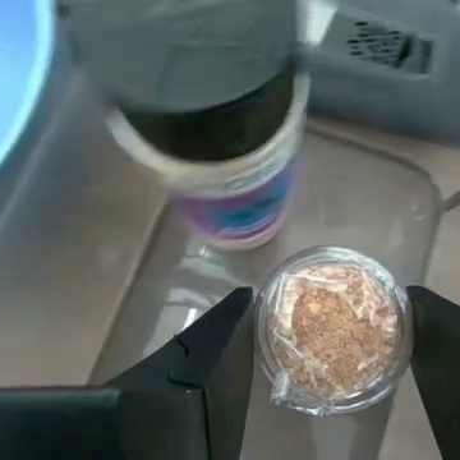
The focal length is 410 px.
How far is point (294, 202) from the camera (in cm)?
19.2
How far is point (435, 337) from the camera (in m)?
0.08
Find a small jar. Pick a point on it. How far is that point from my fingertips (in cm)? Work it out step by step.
Where the fingertips would meet: pixel (328, 302), depth ≈ 10.9 cm
Small jar: pixel (332, 311), depth ≈ 9.4 cm
Ahead = object depth - fingertip depth = 9.4 - 10.9 = -1.5 cm
Right of the fingertips ≈ 0.0 cm
Down from the fingertips ≈ -0.1 cm
Total distance = sqrt(ahead^2 + right^2 + down^2) = sqrt((-1.5)^2 + 0.0^2 + (-0.1)^2) = 1.5 cm
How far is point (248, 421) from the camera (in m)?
0.17
